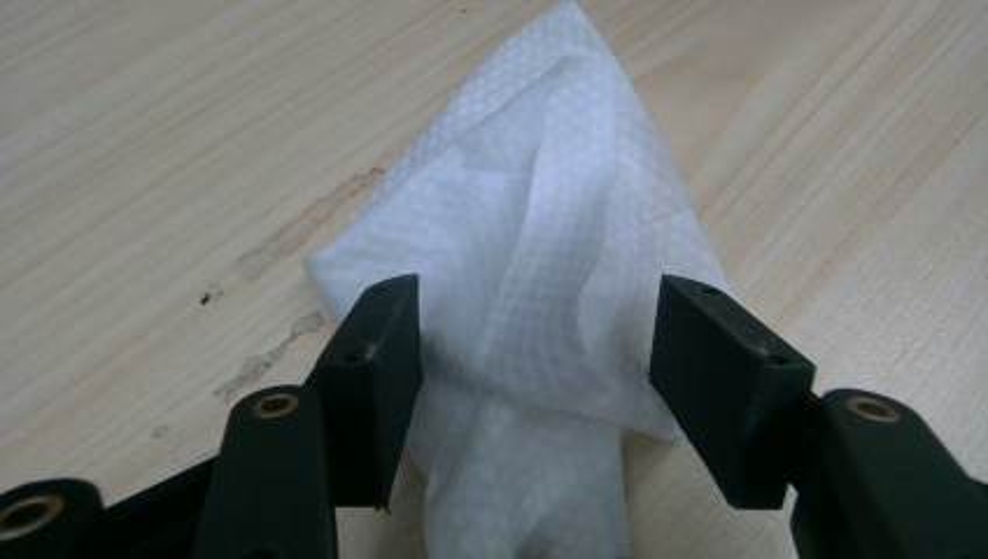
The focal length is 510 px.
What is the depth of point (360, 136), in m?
0.142
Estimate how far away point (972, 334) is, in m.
0.110
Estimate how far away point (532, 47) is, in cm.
11.2
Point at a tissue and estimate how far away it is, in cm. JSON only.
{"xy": [548, 234], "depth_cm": 9.1}
